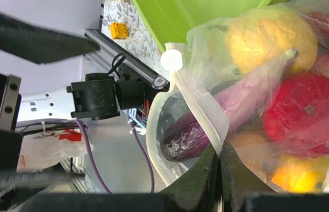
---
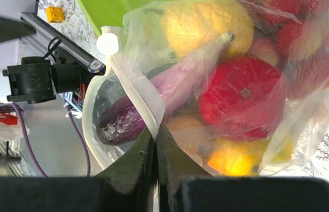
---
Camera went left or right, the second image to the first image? Left
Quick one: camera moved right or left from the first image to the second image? Right
